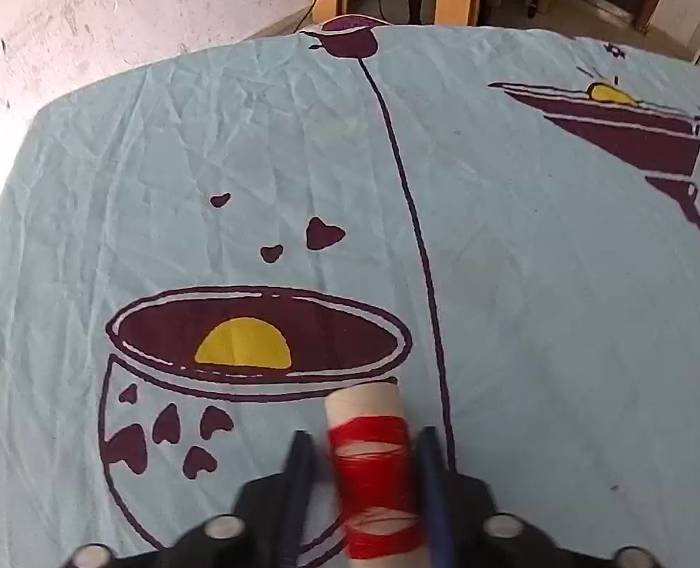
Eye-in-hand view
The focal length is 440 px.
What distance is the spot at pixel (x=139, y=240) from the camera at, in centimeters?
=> 17 cm.
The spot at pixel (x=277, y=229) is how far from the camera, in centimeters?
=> 17 cm.
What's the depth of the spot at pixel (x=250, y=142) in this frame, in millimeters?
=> 191 mm.
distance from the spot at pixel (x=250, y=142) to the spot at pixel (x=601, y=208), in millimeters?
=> 160 mm.
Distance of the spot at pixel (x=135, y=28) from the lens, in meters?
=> 1.06 m.
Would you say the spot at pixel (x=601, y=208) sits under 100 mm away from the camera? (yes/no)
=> No.
